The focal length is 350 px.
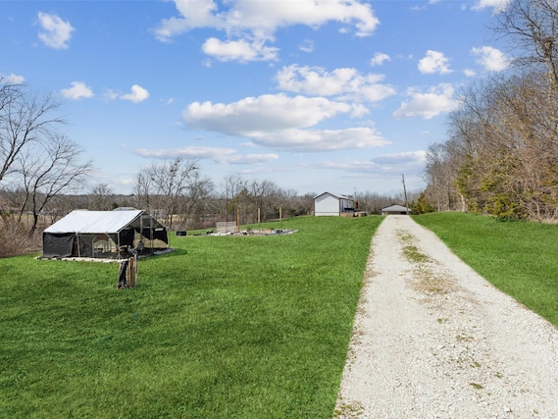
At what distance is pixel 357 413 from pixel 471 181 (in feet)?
119

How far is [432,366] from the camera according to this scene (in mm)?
5628

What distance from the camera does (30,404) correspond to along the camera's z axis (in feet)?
15.4

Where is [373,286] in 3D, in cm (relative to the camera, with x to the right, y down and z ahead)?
(281, 229, 1068)

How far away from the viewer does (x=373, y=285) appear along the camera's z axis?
1079 cm

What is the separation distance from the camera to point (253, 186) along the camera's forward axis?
59.9 metres

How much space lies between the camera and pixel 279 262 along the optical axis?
50.6 ft

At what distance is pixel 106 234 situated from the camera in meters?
17.1

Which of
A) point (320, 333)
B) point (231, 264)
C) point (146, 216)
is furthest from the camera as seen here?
point (146, 216)

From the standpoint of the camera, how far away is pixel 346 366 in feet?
18.4

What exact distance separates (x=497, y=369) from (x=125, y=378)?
5686mm

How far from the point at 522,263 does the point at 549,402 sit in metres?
10.1

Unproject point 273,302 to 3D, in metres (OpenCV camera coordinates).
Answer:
(-0.16, 2.45, 9.29)

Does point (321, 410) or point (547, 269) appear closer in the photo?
point (321, 410)

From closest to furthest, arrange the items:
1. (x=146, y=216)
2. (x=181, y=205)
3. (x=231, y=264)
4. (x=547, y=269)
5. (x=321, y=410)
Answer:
(x=321, y=410) < (x=547, y=269) < (x=231, y=264) < (x=146, y=216) < (x=181, y=205)

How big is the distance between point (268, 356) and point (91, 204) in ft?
186

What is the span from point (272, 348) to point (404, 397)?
240 cm

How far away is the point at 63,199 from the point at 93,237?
3675 cm

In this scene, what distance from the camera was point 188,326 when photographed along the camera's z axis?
7.73m

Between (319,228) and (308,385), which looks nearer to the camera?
(308,385)

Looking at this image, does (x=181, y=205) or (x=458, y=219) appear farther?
(x=181, y=205)

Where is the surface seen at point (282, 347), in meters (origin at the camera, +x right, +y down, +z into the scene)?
(0.07, 2.49, 6.37)

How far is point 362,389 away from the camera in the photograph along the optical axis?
195 inches
